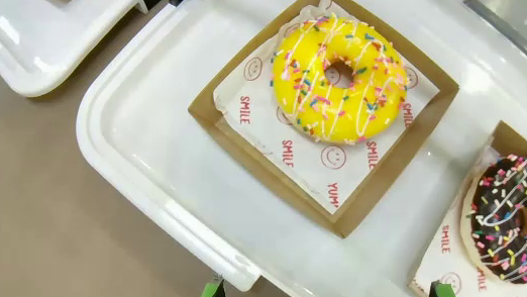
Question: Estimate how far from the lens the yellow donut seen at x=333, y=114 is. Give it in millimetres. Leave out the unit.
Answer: 227

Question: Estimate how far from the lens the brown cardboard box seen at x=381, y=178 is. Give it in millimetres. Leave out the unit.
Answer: 244

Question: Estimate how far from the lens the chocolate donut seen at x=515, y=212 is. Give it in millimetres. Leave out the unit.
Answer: 224

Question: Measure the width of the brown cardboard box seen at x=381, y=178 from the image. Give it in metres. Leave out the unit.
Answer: 0.136

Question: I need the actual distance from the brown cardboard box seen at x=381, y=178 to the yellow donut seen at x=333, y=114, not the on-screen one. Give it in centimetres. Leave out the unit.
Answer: 5.4

